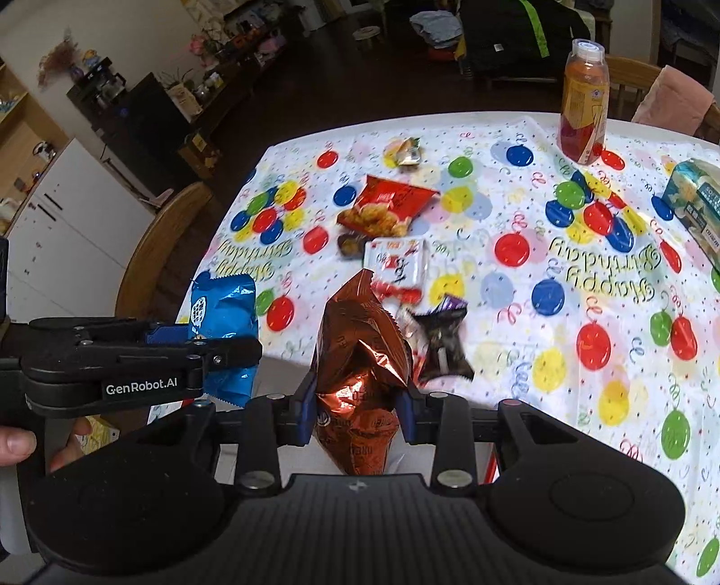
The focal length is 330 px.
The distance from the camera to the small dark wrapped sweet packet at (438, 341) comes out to 318 millimetres.
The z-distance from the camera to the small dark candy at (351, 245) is 411 millimetres.
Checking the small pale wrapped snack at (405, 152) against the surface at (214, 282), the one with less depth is the surface at (214, 282).
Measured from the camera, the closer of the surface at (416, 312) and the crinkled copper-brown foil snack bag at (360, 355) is the crinkled copper-brown foil snack bag at (360, 355).
